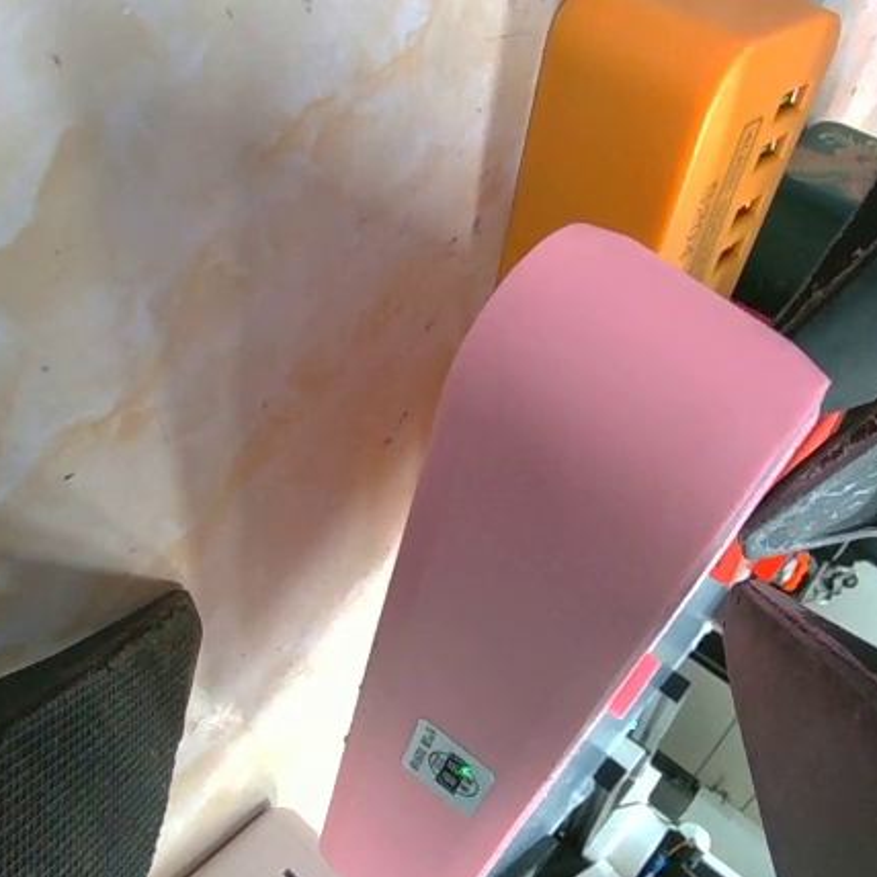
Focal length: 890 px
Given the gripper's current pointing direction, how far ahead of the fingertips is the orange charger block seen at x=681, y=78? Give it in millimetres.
50 mm
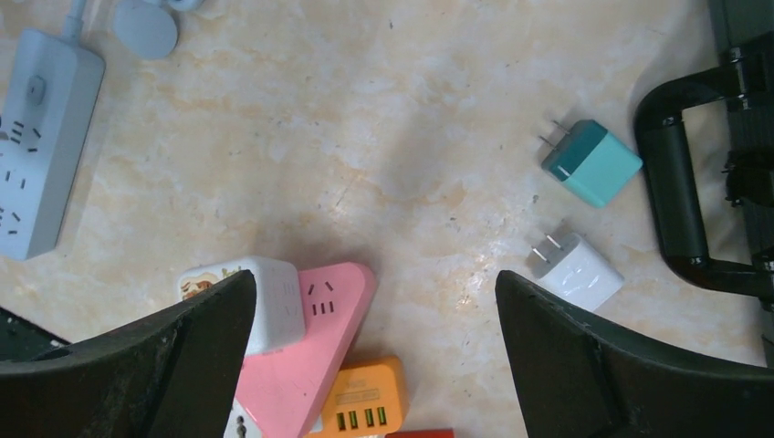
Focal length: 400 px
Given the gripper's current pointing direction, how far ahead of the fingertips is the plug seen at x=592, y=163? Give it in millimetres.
106 mm
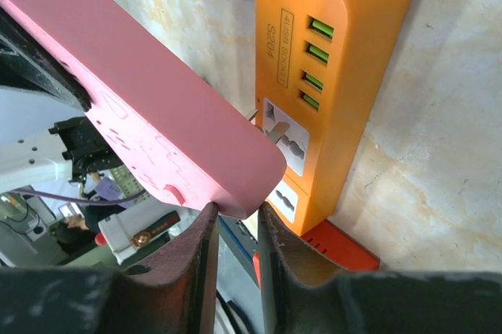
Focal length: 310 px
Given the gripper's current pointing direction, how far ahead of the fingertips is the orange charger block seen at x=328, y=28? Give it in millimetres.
23 mm
